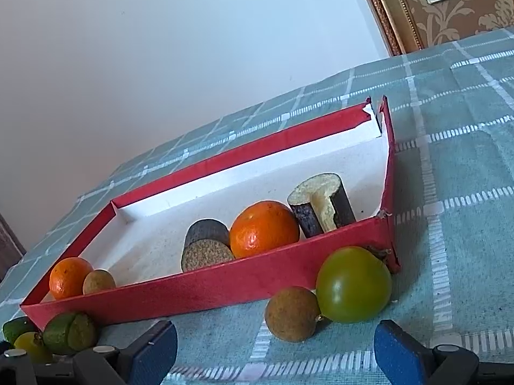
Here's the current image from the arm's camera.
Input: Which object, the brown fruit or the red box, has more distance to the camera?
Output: the red box
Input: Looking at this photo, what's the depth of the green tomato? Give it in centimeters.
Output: 16.8cm
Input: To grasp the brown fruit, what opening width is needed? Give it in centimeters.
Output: 2.7cm
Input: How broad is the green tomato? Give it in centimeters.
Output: 3.4cm
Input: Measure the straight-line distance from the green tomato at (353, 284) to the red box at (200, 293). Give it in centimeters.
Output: 10.3cm
